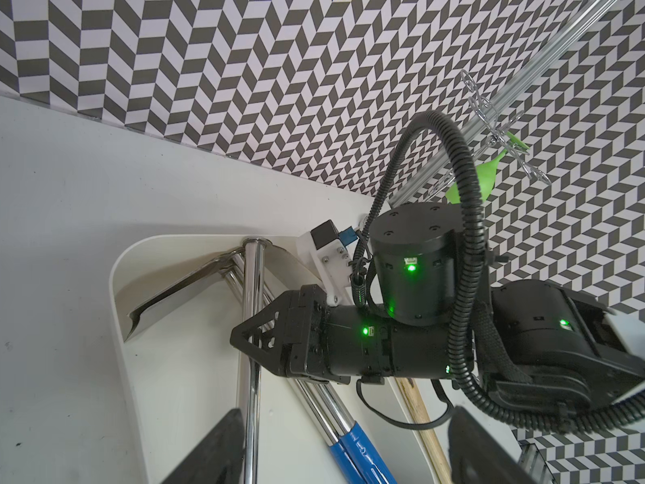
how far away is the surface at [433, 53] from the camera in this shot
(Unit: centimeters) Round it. Relative to the camera, the surface at [433, 53] sits at a depth of 55 cm.
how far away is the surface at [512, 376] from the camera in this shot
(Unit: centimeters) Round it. Relative to the camera, the surface at [512, 376] sits at a depth of 15 cm.
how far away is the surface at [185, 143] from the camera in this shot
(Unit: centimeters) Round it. Relative to the camera, the surface at [185, 143] sits at a depth of 49 cm.
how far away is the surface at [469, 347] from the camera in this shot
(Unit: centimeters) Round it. Relative to the camera, the surface at [469, 347] sits at a depth of 16 cm.
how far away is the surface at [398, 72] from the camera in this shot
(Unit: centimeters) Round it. Relative to the camera, the surface at [398, 72] sits at a depth of 56 cm.
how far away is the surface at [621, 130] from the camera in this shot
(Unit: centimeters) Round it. Relative to the camera, the surface at [621, 130] sits at a depth of 57 cm.
